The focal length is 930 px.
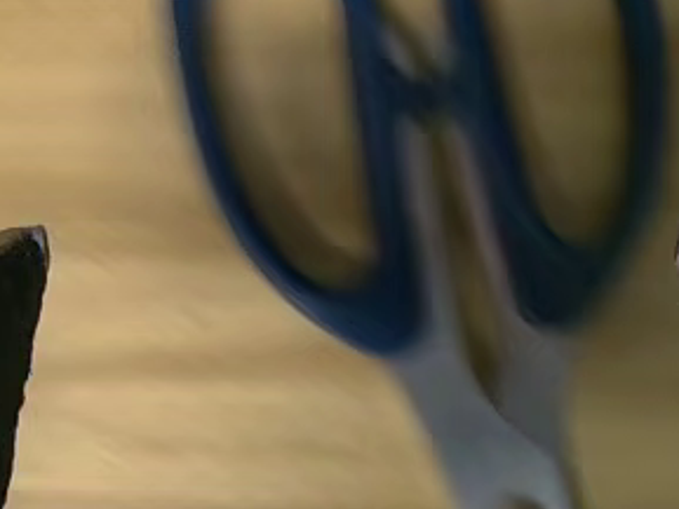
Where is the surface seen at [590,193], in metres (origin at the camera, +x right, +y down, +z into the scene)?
(0.045, -0.011, 0.169)

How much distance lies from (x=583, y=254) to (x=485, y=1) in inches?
1.97

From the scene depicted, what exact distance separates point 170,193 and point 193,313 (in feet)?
0.072

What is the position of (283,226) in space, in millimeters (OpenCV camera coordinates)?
(-10, -5, 166)

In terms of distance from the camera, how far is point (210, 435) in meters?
0.160

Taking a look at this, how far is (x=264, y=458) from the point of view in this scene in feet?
0.526

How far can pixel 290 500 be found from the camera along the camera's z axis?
0.160m

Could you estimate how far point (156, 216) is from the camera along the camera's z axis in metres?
0.164

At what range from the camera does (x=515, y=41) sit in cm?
17.2

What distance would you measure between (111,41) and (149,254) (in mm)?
41

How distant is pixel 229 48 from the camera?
0.169m

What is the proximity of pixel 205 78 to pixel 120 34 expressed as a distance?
18mm

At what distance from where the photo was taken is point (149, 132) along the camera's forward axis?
6.55 inches

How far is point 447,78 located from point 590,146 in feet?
0.094

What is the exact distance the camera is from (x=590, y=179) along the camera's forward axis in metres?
0.169

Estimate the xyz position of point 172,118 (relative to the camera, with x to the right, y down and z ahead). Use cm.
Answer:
(-3.1, -2.5, 16.7)

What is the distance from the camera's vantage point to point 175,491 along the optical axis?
0.521 feet

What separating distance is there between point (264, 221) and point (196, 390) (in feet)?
0.104
